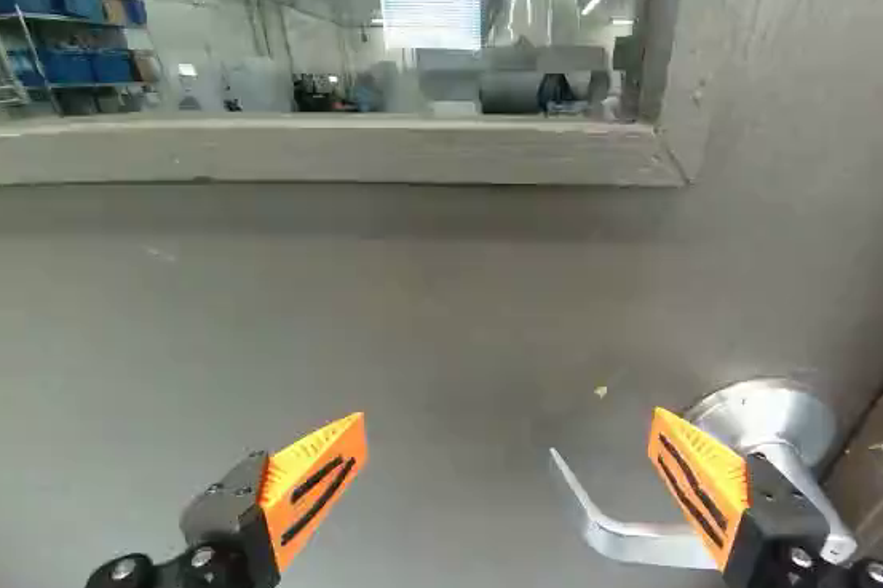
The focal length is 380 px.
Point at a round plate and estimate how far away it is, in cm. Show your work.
Pixel: (764, 411)
Edges: (698, 403), (835, 431)
Apparent span = √((835 - 698)² + (431 - 403)²) = 140 px
Physical span ≈ 7.8 cm
Distance from the camera = focal length · physical span / apparent span = 380 · 7.8 / 140 = 21.2 cm
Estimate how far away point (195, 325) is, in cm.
19.8
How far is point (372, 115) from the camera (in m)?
0.15
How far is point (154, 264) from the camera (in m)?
0.18
